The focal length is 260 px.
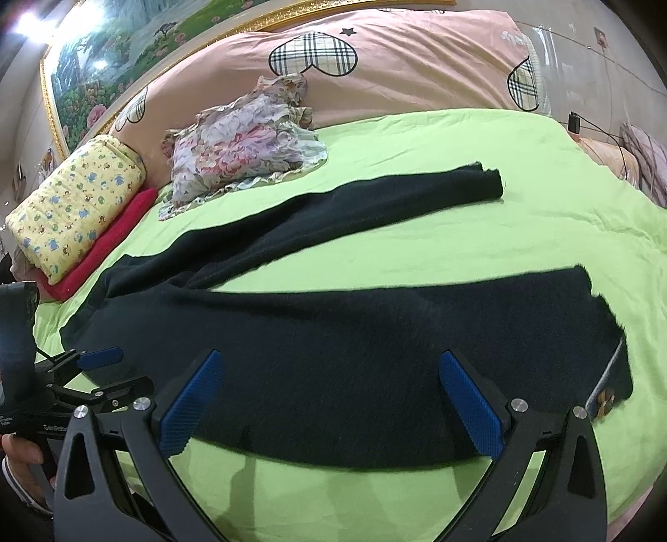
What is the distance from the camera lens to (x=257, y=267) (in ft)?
0.92

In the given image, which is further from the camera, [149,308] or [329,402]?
[149,308]

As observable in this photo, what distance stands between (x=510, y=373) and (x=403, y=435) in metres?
0.06

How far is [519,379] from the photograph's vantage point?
99 millimetres

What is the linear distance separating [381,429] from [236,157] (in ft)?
1.82

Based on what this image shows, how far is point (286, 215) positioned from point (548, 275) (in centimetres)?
30.4

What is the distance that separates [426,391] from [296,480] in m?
0.09

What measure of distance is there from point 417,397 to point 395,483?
0.05 meters

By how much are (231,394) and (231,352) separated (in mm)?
38

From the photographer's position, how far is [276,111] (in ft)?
1.56

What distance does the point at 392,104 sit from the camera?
0.50 m

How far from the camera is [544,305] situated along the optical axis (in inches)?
4.54

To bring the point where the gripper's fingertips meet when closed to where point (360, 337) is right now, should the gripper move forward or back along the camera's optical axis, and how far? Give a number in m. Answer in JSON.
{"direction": "forward", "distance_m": 0.022}

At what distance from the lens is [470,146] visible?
365 millimetres

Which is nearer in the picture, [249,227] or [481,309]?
[481,309]

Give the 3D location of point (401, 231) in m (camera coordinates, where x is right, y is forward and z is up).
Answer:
(0.069, 0.246, 0.044)

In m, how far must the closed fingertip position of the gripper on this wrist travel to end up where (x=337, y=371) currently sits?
0.02

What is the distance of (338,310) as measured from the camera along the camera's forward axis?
170mm

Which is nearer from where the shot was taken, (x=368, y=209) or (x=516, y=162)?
(x=368, y=209)

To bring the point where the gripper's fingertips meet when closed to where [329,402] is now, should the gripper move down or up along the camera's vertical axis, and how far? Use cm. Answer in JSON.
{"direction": "down", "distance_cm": 3.4}

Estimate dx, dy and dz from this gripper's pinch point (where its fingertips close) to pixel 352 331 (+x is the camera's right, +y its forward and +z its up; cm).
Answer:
(1.2, 2.8, 0.2)

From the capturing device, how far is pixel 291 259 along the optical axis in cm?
26.6

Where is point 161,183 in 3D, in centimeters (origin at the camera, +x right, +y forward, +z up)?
(-55.8, 67.3, 30.4)

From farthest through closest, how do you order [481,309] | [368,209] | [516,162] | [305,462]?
1. [516,162]
2. [368,209]
3. [481,309]
4. [305,462]

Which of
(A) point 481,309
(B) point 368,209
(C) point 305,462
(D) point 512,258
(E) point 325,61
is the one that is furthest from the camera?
(E) point 325,61

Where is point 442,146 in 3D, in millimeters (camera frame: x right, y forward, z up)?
(200, 388, 230)

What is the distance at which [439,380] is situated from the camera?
4.55 inches
